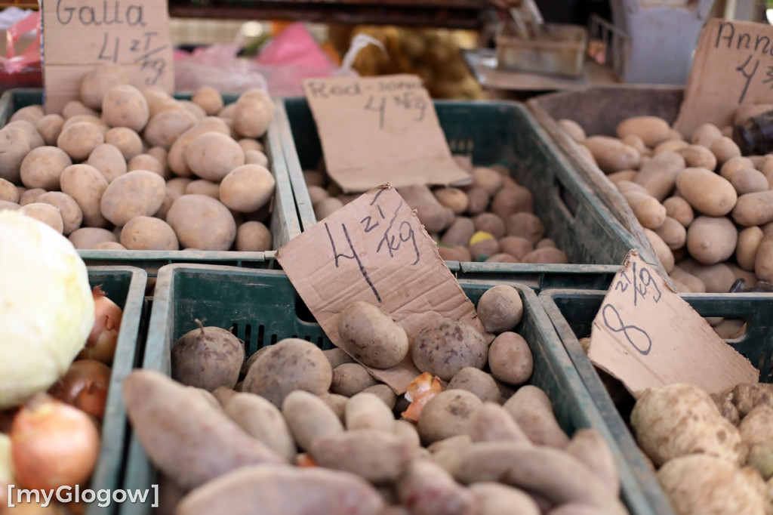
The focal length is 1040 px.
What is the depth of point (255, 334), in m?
1.030
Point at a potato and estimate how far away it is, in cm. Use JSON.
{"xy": [186, 431], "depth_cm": 74.6}
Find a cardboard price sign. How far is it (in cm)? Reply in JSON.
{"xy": [376, 272], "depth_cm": 102.9}
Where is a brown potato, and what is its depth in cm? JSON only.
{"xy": [446, 353], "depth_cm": 97.8}
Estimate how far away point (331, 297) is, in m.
1.019
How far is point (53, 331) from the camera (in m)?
0.822
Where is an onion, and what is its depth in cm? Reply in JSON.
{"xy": [53, 445], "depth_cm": 75.3}
